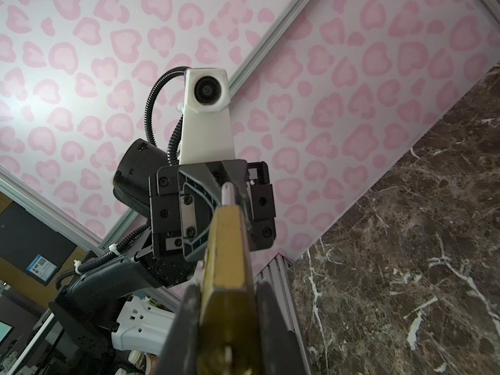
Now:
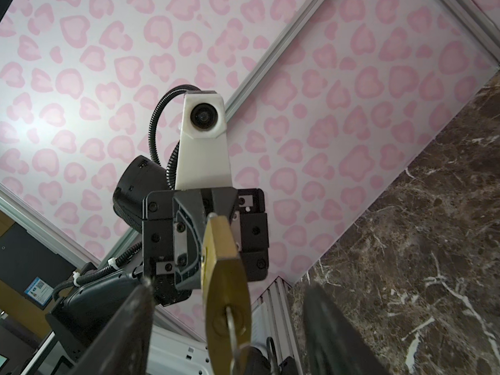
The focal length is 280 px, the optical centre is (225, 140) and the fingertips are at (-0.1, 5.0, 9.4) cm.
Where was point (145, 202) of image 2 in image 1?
[154, 178]
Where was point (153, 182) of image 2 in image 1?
[153, 165]
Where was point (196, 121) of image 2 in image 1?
[200, 95]
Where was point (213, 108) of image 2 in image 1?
[217, 82]
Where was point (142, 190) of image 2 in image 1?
[143, 173]
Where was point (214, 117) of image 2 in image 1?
[218, 90]
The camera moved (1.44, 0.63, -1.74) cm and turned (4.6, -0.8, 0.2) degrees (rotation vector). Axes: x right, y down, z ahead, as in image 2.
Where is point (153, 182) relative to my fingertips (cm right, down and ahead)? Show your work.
Match in image 1: (153, 165)
Lens distortion: small
Corrected for the turn = (153, 165) rotated by (-4.6, 0.8, -0.2) degrees = (157, 188)
Shift in y = 188 - 182 = 6 px, too small to triangulate
Estimated depth ≈ 30.0 cm
Right of the camera ≈ -7.7 cm
Down from the camera ≈ 4.2 cm
From the fingertips = (right, down, depth) - fingertips = (-7.7, 4.2, 30.0) - (-0.1, 5.0, 9.4) = (-7.6, -0.8, 20.6) cm
Between the fingers? no
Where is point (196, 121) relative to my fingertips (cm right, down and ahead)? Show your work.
Match in image 1: (200, 95)
Lens distortion: small
Corrected for the turn = (200, 95) rotated by (-4.6, 0.8, -0.2) degrees = (204, 118)
Shift in x = 204 - 196 = 8 px, too small to triangulate
Estimated depth ≈ 23.2 cm
Right of the camera = (x - centre x) * depth / focal length = (196 - 225) * 23.2 / 280 = -2.4 cm
Down from the camera = (y - centre y) * depth / focal length = (121 - 140) * 23.2 / 280 = -1.6 cm
From the fingertips = (right, down, depth) - fingertips = (-2.4, -1.6, 23.2) - (-0.1, 5.0, 9.4) = (-2.3, -6.6, 13.8) cm
Between the fingers? no
